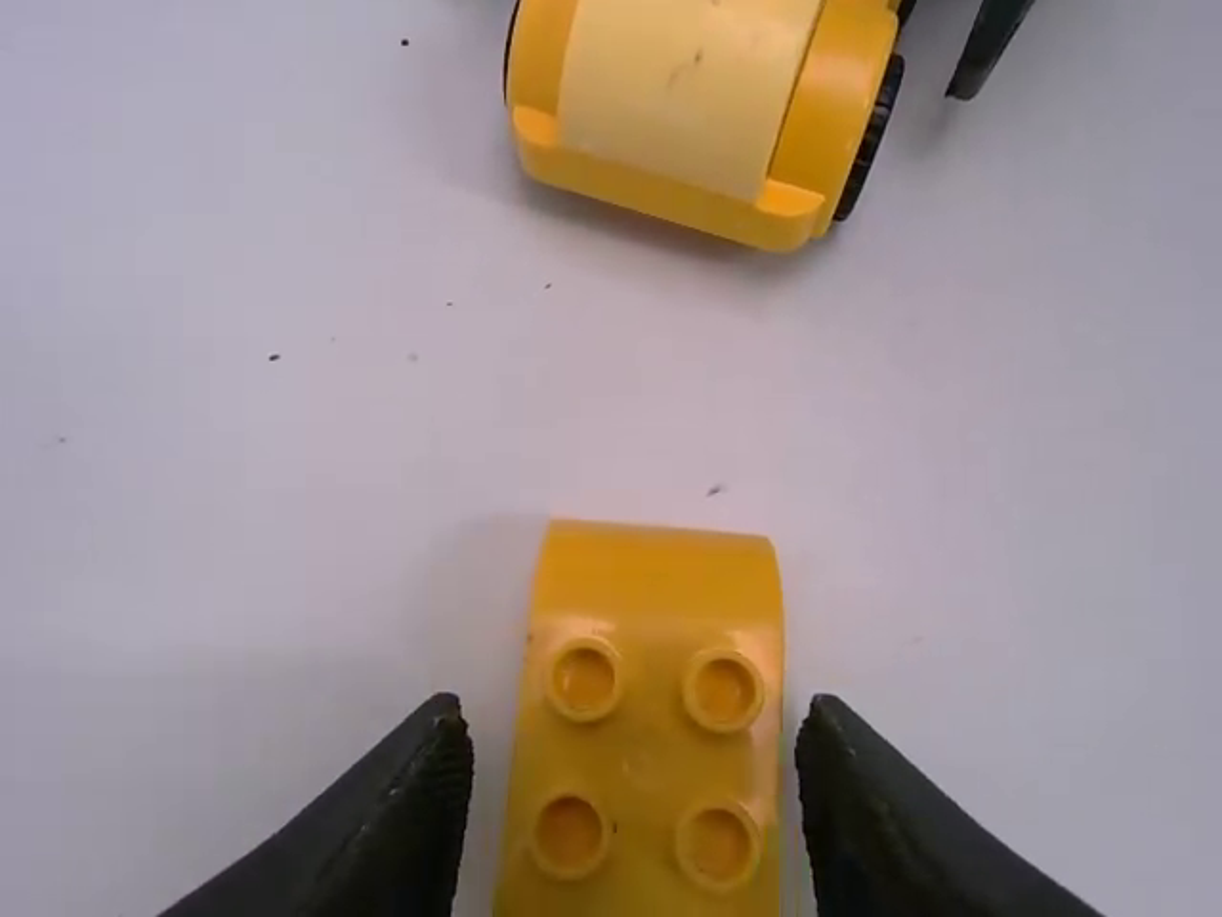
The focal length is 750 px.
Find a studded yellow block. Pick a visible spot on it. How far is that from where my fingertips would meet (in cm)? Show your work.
Where the fingertips would meet: pixel (631, 736), depth ≈ 9.5 cm
Studded yellow block: pixel (642, 810), depth ≈ 8.7 cm
Forward = object depth - fingertip depth = 8.7 - 9.5 = -0.8 cm
Right of the fingertips ≈ 0.1 cm
Down from the fingertips ≈ 0.6 cm
Distance = sqrt(forward^2 + right^2 + down^2) = sqrt((-0.8)^2 + 0.1^2 + 0.6^2) = 1.0 cm
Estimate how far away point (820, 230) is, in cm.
11.9
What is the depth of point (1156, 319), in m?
0.13
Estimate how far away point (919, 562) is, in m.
0.12
